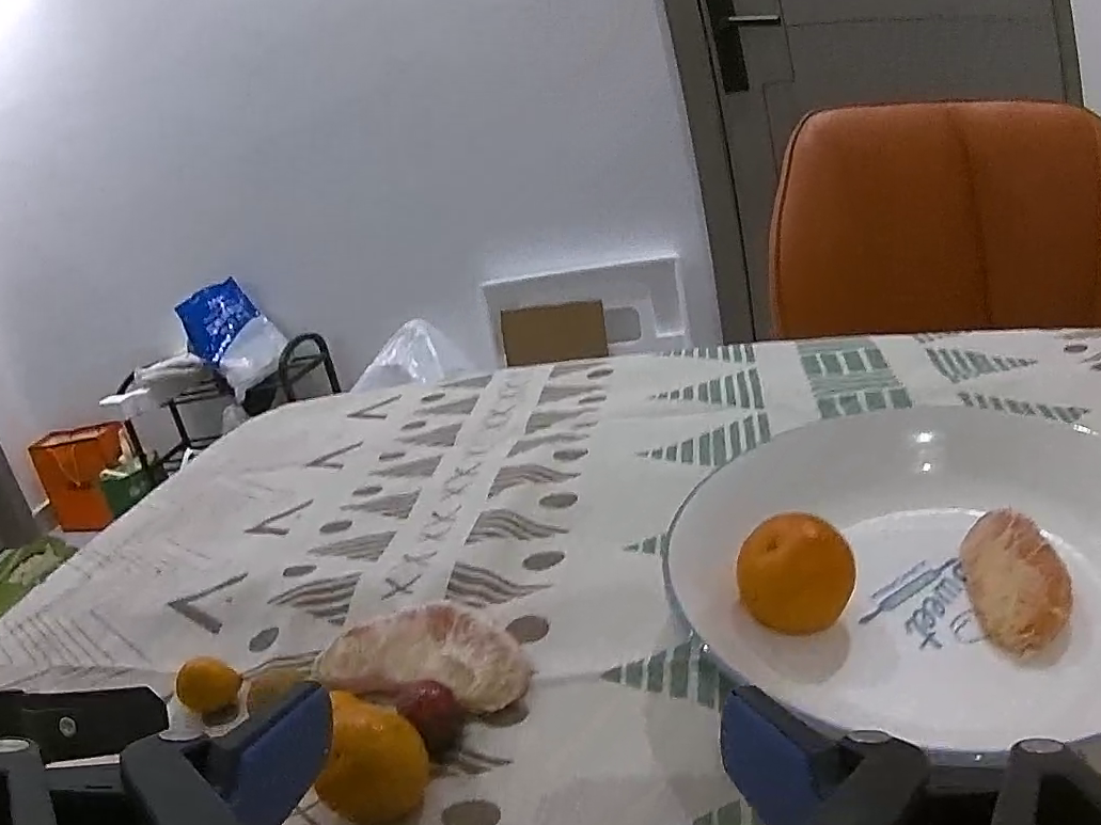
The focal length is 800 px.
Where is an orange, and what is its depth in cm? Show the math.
Position in the image: (795, 567)
Opposite edges: (770, 627), (820, 519)
Size in the image = sqrt((820 - 770)^2 + (627 - 519)^2) = 119 px
Real size: about 4.1 cm
Distance = focal length * real size / size in the image = 800 * 4.1 / 119 = 27.6 cm
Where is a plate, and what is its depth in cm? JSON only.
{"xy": [907, 664], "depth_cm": 24.3}
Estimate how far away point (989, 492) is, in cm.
29.5
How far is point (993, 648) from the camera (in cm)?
23.7
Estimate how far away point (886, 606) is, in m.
0.271
